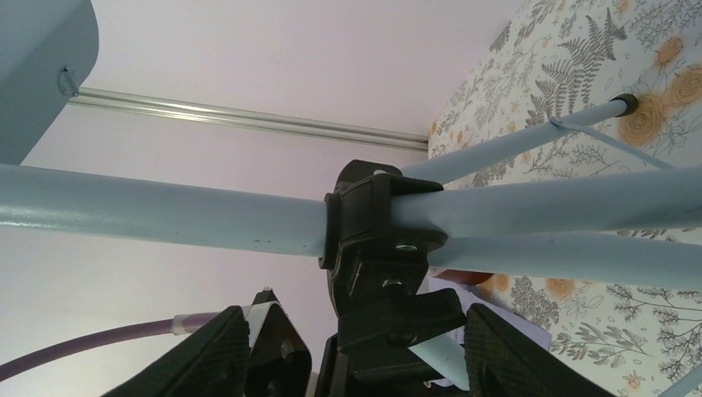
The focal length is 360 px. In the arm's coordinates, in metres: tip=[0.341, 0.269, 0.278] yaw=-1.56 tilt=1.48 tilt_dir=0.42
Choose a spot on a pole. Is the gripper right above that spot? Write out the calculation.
Pole: pixel (52, 200)
Where the gripper would land: (403, 331)
Error right in the image ≈ -0.001 m
Error up in the image ≈ 0.029 m
Image right, in the arm's axes = (cos(yaw), sin(yaw)) = (cos(-1.56), sin(-1.56)) = (0.011, -1.000)
Image up, in the arm's axes = (-sin(yaw), cos(yaw)) = (1.000, 0.011)
Move = error right * image right + error up * image up = -0.001 * (0.011, -1.000) + 0.029 * (1.000, 0.011) = (0.029, 0.001) m
Goal = tip + move = (0.341, 0.269) + (0.029, 0.001) = (0.370, 0.270) m
Distance to move = sqrt(0.029^2 + 0.001^2) = 0.029 m
Lined up (within 0.02 m)? 0.029 >= 0.02, so no
